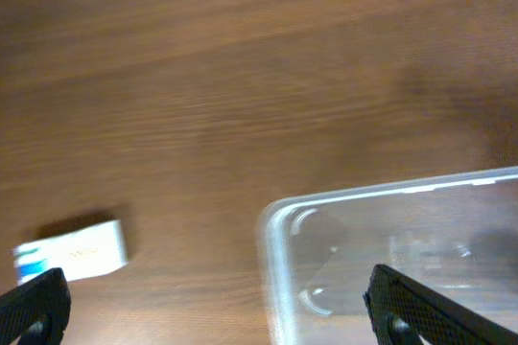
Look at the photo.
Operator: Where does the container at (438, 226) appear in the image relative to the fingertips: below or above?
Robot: In the image, the container at (438, 226) is above the fingertips.
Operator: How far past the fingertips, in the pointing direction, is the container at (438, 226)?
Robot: The along-axis distance from the fingertips to the container at (438, 226) works out to 158 mm.
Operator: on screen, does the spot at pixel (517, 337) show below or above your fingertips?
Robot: In the picture, the spot at pixel (517, 337) is below the fingertips.
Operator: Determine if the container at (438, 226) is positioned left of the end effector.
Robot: No
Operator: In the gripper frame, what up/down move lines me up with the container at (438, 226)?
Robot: The up/down move of the end effector in its own frame that lines it up with the container at (438, 226) is 93 mm down.
